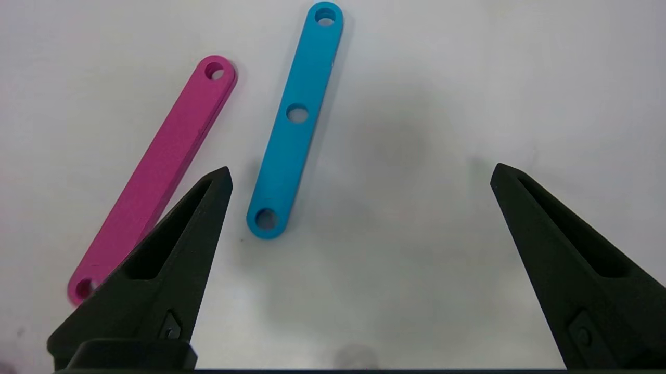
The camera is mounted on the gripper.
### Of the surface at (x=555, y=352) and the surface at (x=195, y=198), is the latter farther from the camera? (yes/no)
no

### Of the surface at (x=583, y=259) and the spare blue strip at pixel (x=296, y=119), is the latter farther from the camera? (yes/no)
yes

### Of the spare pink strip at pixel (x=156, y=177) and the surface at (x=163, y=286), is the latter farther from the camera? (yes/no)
no

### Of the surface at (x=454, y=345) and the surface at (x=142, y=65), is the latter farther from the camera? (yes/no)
yes

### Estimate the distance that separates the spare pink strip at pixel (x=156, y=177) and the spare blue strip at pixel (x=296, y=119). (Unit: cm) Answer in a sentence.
The distance of the spare pink strip at pixel (x=156, y=177) from the spare blue strip at pixel (x=296, y=119) is about 6.9 cm.

